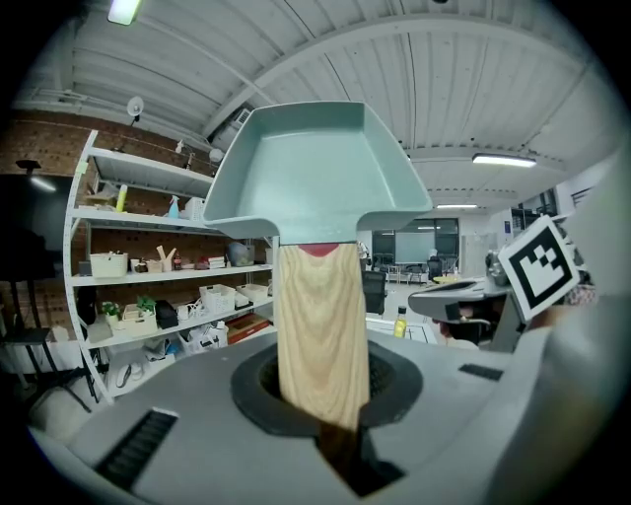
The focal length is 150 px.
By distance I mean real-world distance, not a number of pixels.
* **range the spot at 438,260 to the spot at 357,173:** 544 centimeters
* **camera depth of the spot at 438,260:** 398 centimeters
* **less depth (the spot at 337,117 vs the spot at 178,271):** the spot at 337,117
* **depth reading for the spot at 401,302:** 335 centimeters
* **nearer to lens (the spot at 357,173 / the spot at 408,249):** the spot at 357,173
